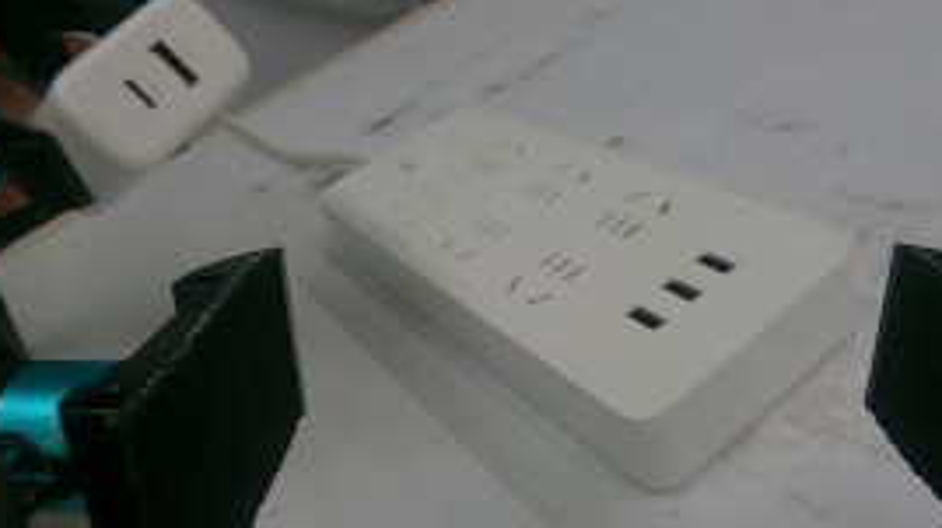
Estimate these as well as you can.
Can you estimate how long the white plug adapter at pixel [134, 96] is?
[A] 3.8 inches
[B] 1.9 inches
B

